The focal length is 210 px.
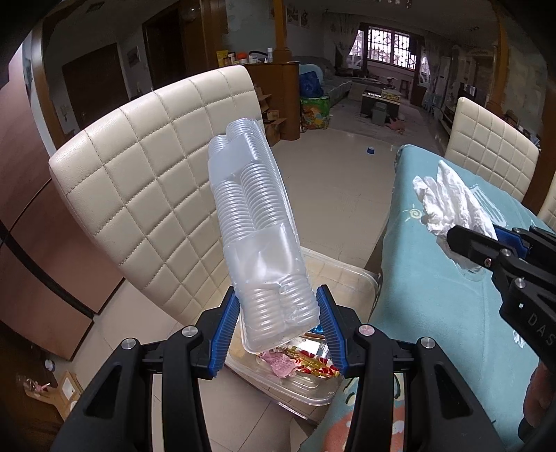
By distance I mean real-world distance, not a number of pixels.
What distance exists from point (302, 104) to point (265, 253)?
251.5cm

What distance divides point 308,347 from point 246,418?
22.83 inches

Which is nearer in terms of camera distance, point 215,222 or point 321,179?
point 215,222

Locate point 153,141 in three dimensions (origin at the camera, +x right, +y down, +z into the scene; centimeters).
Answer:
(-17.6, -13.4, 24.3)

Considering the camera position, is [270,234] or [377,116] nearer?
[270,234]

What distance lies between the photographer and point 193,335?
0.232ft

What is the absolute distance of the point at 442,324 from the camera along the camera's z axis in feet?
0.587

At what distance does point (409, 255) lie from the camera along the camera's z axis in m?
0.249

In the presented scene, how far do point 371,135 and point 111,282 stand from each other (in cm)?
292.4

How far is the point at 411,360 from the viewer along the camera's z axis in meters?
0.059

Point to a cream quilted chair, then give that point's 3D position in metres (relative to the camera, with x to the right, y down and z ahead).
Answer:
(139, 181), at (-0.191, -0.076, 0.242)

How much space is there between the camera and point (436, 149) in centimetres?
212.1

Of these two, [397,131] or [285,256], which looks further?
[397,131]

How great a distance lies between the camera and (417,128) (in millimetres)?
2578

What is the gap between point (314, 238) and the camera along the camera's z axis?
124.3 centimetres

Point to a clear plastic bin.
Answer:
(344, 275)

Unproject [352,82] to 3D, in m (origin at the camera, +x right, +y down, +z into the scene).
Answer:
(1.571, -3.229, 3.443)

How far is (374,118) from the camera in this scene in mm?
2461

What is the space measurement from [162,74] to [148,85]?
306mm
